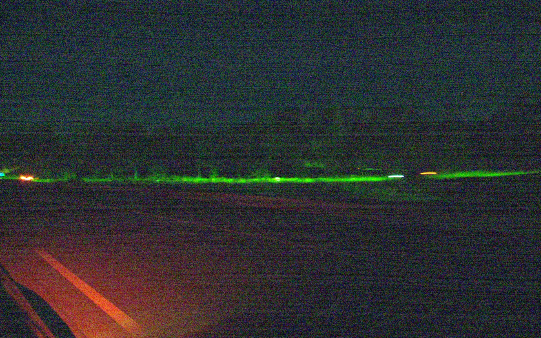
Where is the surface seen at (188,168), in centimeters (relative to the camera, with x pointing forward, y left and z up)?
(7567, 2097, -4)

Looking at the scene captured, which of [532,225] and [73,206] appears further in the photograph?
[73,206]

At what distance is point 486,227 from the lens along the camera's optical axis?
451 cm

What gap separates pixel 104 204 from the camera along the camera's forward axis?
1355 cm

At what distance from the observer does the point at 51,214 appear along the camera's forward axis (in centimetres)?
1043

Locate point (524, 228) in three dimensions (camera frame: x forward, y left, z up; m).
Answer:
(4.20, -3.86, -0.87)

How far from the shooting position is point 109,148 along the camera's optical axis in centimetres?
7438

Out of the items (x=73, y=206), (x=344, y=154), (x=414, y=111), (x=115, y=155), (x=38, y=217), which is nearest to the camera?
(x=38, y=217)

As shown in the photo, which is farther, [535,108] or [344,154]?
[535,108]

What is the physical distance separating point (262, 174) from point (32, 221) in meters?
48.2

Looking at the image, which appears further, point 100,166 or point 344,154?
point 100,166

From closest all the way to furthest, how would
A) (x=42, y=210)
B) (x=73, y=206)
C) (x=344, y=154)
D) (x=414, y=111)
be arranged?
(x=42, y=210) → (x=73, y=206) → (x=344, y=154) → (x=414, y=111)

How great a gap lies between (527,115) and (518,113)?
3538mm

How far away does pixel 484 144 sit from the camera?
78446 millimetres

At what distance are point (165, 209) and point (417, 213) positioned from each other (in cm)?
888

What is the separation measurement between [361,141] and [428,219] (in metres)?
51.0

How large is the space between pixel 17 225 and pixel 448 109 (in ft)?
273

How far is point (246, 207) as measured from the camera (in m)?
9.29

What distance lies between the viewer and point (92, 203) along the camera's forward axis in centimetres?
1409

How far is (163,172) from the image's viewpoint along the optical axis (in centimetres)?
7159

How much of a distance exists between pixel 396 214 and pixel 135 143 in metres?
67.0

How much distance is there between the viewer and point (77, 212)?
35.2ft

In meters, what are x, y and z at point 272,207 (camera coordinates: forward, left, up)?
(7.56, -0.17, -1.04)
